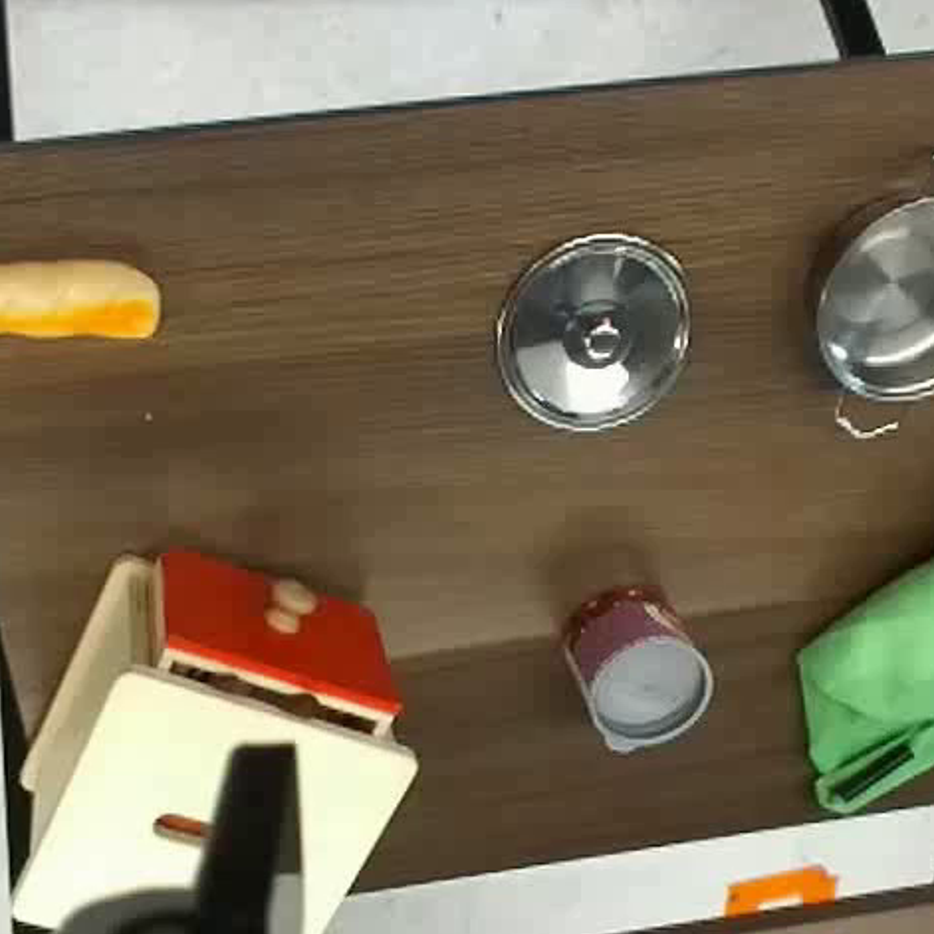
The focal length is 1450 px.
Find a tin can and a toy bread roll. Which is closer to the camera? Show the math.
Tin can: pixel (631, 647), depth ≈ 76.6 cm
Toy bread roll: pixel (40, 298), depth ≈ 65.3 cm
Depths: 65.3 < 76.6
Answer: toy bread roll
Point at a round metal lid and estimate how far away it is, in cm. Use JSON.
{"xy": [597, 326], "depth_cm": 70.3}
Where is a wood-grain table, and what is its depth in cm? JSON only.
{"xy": [377, 467], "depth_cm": 73.2}
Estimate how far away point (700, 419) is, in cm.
74.8
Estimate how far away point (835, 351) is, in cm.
72.6
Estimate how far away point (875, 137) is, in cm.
68.4
